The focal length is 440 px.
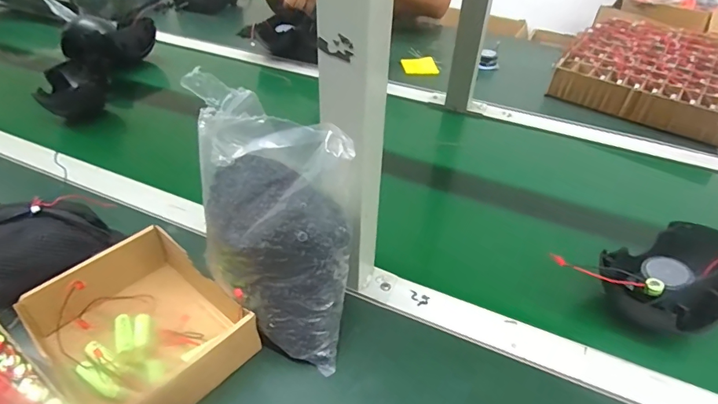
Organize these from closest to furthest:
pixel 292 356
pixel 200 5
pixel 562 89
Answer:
1. pixel 292 356
2. pixel 562 89
3. pixel 200 5

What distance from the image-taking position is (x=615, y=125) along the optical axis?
77.2 centimetres

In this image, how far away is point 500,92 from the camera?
90.6 centimetres

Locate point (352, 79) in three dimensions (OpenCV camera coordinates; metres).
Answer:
(-0.004, -0.086, 0.311)

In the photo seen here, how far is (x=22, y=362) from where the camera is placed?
33.6cm

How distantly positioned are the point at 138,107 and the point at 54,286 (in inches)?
24.75

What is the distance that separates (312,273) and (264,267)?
3.8 cm

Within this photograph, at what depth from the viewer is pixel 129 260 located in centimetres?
43.7

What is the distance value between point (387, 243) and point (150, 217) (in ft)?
1.73

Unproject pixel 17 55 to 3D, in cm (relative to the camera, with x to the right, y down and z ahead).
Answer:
(-92.4, -39.8, 120.0)

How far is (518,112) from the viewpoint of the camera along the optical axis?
76.9 centimetres

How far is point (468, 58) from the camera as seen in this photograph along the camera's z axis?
715 mm

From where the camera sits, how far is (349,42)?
0.30m

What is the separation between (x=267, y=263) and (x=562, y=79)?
68.2cm

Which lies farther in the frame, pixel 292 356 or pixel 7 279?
pixel 7 279

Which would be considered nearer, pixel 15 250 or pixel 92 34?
pixel 15 250

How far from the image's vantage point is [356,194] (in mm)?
368

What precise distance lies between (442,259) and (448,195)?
13.8 cm

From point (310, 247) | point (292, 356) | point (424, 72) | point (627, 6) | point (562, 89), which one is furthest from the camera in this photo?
point (627, 6)

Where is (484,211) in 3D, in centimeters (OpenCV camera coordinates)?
(25.0, 1.9, 88.0)

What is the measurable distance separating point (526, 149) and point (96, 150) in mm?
807

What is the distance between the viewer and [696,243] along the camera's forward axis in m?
0.44

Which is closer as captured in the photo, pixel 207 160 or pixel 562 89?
pixel 207 160
